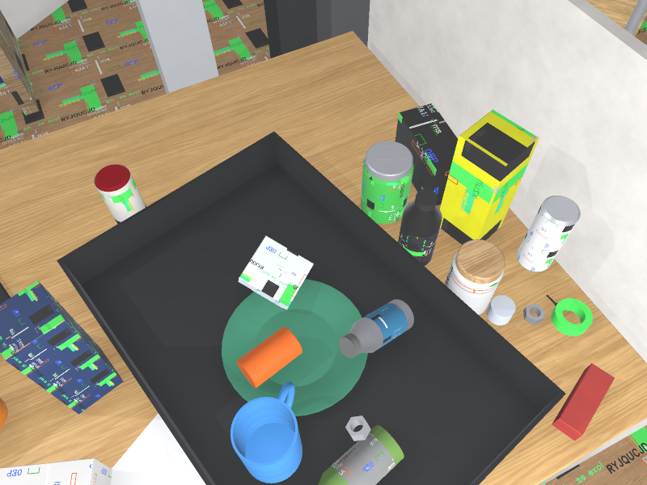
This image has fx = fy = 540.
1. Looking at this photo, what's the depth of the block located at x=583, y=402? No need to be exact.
Roughly 28 in.
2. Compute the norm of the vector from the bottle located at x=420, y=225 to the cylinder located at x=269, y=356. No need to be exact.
11 in or so.
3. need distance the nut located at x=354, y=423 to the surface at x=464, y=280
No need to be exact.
Best guess: 9 in.
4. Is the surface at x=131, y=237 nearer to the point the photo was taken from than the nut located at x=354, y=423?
nope
